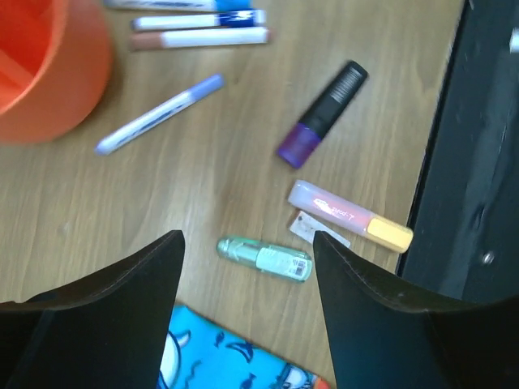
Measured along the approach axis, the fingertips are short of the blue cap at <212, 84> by 6.6 in.
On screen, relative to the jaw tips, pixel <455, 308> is lower.
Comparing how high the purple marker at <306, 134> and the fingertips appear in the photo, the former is higher.
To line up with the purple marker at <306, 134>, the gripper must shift right.
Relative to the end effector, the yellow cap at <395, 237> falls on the right.
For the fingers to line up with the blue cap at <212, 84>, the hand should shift 1.4 in to the left.
